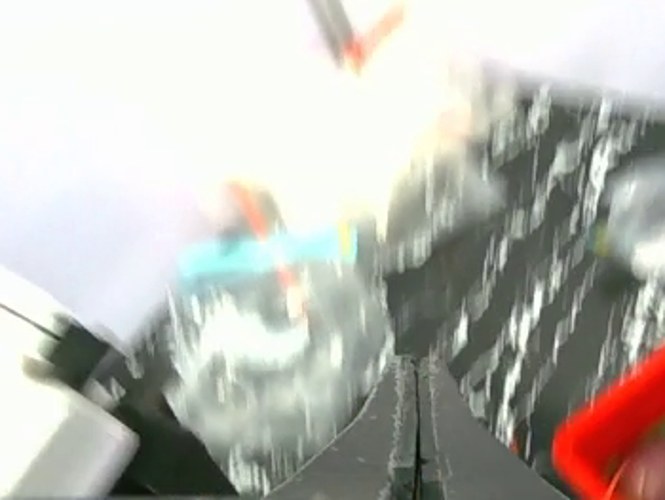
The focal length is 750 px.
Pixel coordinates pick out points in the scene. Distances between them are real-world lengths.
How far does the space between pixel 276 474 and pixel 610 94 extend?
1.792 ft

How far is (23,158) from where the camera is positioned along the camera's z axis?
0.77 metres

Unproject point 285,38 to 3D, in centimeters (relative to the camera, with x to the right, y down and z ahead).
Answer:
(-5.7, -26.8, 97.1)

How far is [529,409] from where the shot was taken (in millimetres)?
622

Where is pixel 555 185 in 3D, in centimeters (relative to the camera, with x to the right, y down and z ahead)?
(23.8, -6.9, 77.6)

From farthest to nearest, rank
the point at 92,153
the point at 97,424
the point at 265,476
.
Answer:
the point at 92,153
the point at 265,476
the point at 97,424

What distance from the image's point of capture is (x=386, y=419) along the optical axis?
108 millimetres

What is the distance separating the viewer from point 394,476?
86 millimetres

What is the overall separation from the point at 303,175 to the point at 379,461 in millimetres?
790

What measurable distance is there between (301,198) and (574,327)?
1.201 ft

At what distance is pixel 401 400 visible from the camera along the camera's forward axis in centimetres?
11.7

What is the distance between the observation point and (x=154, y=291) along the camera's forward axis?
3.020 ft

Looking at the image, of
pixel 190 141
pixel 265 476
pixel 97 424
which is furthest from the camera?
pixel 190 141

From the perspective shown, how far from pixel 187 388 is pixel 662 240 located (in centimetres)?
46.6

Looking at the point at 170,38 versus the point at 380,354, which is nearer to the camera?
the point at 380,354

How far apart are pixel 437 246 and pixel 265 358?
8.38 inches

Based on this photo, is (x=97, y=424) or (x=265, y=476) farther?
(x=265, y=476)

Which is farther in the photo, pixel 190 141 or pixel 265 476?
pixel 190 141

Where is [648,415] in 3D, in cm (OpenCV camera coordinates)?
(24.0, 12.6, 53.8)

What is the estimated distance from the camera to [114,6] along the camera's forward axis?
79.8cm

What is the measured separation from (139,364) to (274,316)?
0.590 feet

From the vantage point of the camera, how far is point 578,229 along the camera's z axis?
0.73 metres

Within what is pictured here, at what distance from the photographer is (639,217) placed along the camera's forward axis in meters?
0.60
